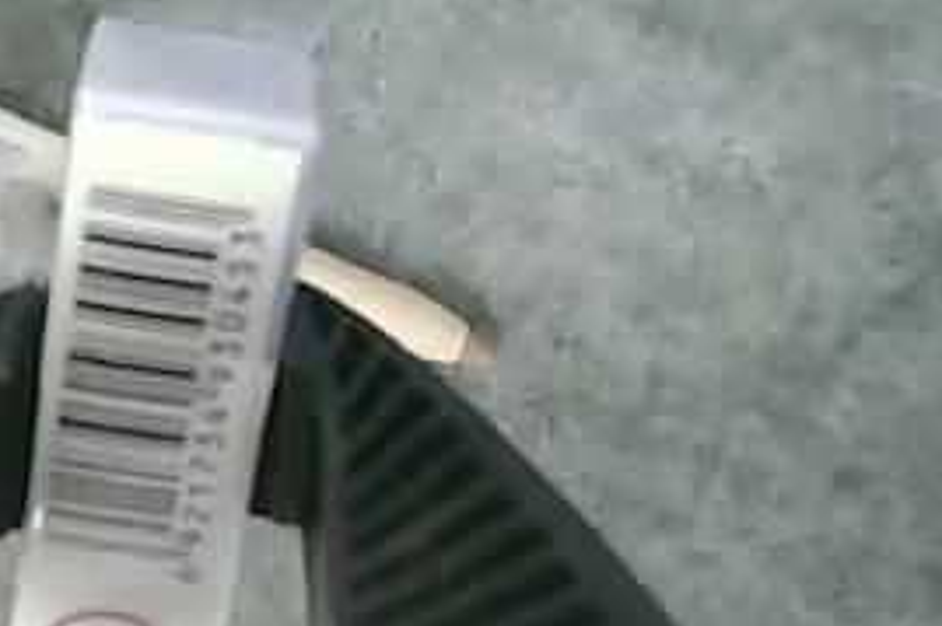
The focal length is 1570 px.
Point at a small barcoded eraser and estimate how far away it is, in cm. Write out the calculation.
Location: (187, 166)
Opposite edges: (36, 413), (258, 441)
Span in pixels = √((258 - 36)² + (441 - 413)²) = 224 px
True span ≈ 1.7 cm
Depth = focal length · true span / span in pixels = 1570 · 1.7 / 224 = 11.9 cm
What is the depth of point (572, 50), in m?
0.272
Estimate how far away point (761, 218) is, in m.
0.272
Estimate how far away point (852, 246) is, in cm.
27.1
